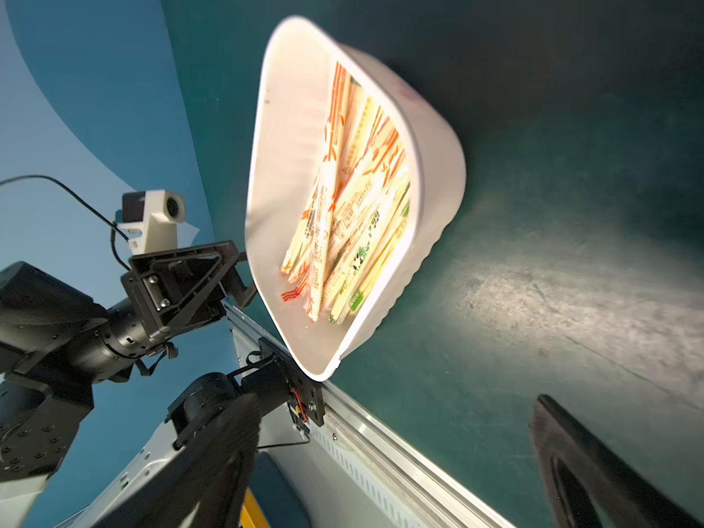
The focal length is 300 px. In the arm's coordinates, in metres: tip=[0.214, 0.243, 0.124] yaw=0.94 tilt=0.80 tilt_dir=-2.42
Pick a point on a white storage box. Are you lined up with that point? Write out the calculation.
White storage box: at (303, 53)
Spot straight below the gripper: (528, 301)
Error right in the image ≈ -0.169 m
Error up in the image ≈ 0.142 m
Image right, in the arm's axes = (cos(yaw), sin(yaw)) = (cos(0.94), sin(0.94)) = (0.590, 0.808)
Image up, in the arm's axes = (-sin(yaw), cos(yaw)) = (-0.808, 0.590)
Move = error right * image right + error up * image up = -0.169 * (0.590, 0.808) + 0.142 * (-0.808, 0.590) = (-0.214, -0.053) m
New position = tip + move = (0.214, 0.243) + (-0.214, -0.053) = (0.000, 0.190) m
Distance to move = sqrt((-0.214)^2 + (-0.053)^2) = 0.220 m
Lined up (within 0.02 m)? 0.220 >= 0.02, so no
